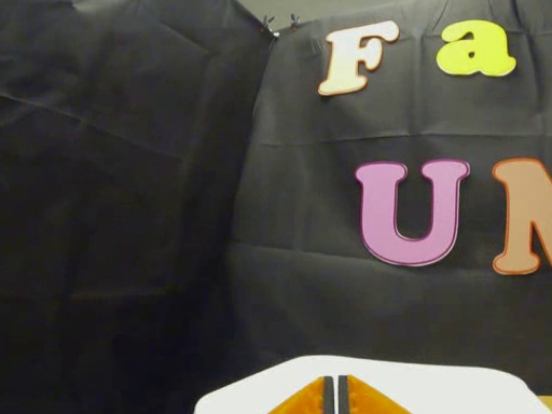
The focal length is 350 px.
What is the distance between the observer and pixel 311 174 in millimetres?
1018

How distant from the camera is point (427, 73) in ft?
2.761

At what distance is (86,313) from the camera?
2.066 ft

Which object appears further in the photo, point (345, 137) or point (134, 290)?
point (345, 137)

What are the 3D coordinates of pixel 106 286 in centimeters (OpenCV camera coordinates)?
(-39.2, 19.6, 68.8)

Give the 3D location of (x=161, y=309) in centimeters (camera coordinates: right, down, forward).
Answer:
(-31.8, 30.7, 84.5)

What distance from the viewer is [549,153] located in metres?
0.609

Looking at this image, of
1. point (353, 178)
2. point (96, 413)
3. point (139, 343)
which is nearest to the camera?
point (96, 413)

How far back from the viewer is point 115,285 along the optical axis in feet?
2.338

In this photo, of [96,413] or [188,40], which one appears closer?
[96,413]

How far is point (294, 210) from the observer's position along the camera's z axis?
1.028 meters

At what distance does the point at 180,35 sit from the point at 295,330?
1.028 metres

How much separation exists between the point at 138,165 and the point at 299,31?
2.815 feet

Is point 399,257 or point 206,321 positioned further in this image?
point 206,321

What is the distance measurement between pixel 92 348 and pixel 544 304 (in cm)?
103.3

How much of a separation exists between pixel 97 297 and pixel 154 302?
19.2 centimetres

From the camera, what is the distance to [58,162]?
0.565 metres

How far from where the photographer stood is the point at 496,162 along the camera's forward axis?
0.695 metres

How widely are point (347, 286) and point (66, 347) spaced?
0.738 m

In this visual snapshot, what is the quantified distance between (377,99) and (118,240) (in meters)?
0.820

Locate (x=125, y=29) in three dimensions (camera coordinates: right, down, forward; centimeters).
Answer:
(-37.2, -46.0, 64.0)

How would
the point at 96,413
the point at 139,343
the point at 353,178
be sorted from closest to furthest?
1. the point at 96,413
2. the point at 139,343
3. the point at 353,178

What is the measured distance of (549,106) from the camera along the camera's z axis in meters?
0.615
